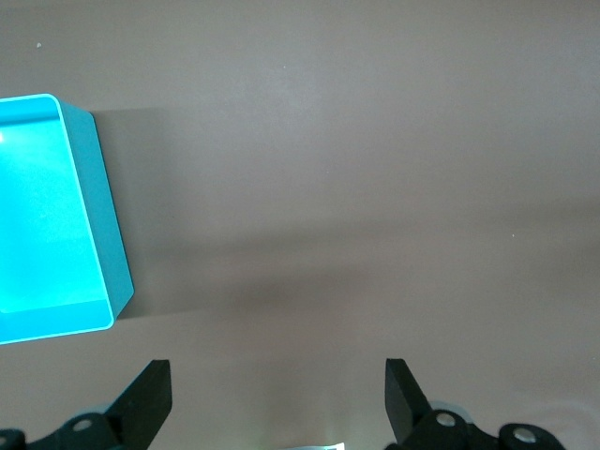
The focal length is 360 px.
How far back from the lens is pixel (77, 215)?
56.3 cm
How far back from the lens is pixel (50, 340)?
61.2 cm
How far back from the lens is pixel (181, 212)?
57.5 cm
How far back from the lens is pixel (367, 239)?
60.3 cm
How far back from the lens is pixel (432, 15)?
52.5 cm
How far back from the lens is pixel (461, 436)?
9.8 cm
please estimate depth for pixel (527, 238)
62.0 cm
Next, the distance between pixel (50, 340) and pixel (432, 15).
80.2 cm
